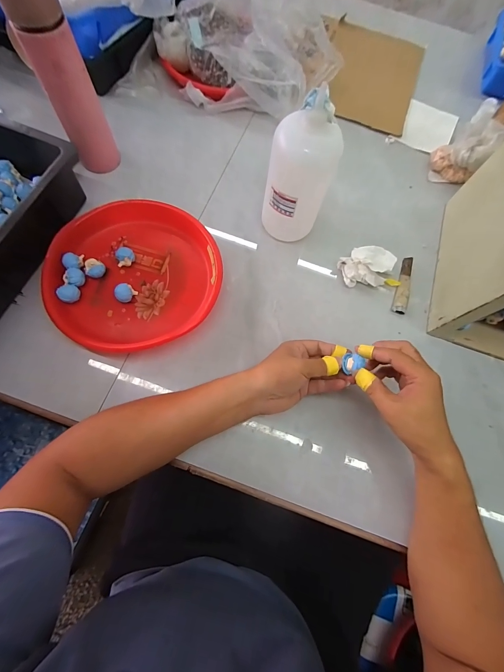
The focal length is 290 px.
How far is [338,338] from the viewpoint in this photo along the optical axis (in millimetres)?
461

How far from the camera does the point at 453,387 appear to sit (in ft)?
1.489

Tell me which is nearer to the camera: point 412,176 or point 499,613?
point 499,613

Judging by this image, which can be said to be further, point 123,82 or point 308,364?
point 123,82

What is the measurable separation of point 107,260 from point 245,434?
0.346 metres

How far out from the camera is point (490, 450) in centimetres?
42.8

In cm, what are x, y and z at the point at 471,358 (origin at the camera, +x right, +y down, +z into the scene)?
(34.6, 3.5, 45.8)

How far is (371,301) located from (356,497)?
296 millimetres

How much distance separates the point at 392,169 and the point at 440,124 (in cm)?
17.1

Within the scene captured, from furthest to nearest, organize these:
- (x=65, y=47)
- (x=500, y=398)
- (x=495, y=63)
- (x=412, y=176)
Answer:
(x=495, y=63) > (x=412, y=176) > (x=500, y=398) > (x=65, y=47)

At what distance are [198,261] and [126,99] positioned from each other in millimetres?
403

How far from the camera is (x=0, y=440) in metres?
0.996

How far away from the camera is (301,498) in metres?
0.387

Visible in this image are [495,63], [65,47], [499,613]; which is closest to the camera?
[499,613]

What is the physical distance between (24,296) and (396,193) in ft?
2.215

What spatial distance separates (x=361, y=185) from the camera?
58.0 cm

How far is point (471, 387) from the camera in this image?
450 millimetres

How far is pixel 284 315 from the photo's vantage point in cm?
46.8

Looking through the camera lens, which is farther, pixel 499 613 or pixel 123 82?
pixel 123 82

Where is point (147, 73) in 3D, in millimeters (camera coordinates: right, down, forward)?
(-214, -538, 595)

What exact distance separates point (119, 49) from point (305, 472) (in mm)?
802

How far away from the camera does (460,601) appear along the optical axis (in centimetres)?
31.0

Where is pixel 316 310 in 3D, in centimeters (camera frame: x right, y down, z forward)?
(10.6, -4.1, 47.7)
